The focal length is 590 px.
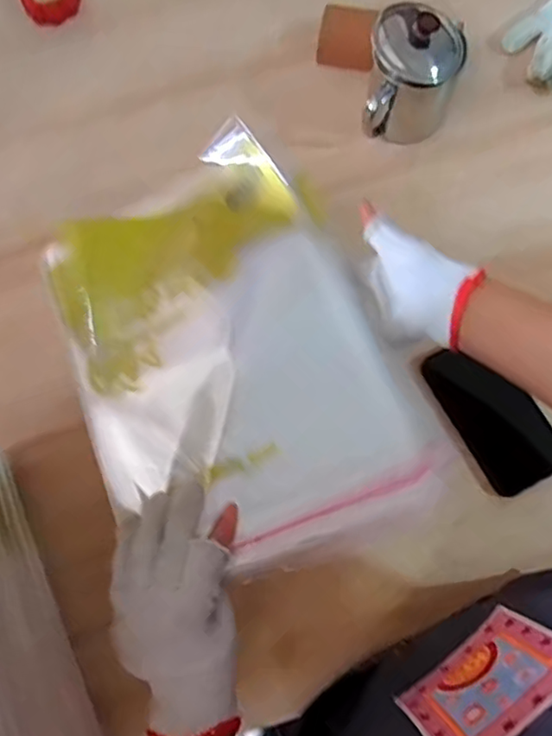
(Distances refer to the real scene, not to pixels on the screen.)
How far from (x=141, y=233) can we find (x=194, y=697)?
13.76 inches

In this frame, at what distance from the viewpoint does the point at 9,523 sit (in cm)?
48.5

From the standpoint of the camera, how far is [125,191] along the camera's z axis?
0.66 meters

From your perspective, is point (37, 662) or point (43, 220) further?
point (43, 220)

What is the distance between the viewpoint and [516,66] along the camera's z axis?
2.201 ft

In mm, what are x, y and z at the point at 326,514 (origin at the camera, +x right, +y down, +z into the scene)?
(36, 105, 416)

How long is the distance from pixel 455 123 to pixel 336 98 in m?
0.13

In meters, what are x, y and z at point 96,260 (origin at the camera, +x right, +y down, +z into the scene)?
(-0.144, -0.086, 0.476)

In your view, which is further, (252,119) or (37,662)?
(252,119)

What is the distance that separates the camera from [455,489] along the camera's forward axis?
546mm

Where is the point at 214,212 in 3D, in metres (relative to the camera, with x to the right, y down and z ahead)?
(-0.051, -0.128, 0.495)

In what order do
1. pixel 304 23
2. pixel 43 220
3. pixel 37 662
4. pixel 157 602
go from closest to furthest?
pixel 157 602 → pixel 37 662 → pixel 43 220 → pixel 304 23

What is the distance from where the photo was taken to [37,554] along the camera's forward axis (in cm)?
51.2

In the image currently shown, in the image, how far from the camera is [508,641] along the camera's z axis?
297 mm

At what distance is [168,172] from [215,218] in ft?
0.66

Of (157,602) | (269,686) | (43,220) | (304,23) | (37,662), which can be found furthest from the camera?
(304,23)

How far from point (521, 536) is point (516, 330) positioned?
0.20m

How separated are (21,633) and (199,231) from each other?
34.3 centimetres

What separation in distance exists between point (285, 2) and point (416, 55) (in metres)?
0.23

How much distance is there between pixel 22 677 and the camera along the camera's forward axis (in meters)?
0.40

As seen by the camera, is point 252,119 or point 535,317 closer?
point 535,317

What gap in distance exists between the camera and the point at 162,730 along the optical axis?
377 millimetres

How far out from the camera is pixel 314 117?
65.6 centimetres
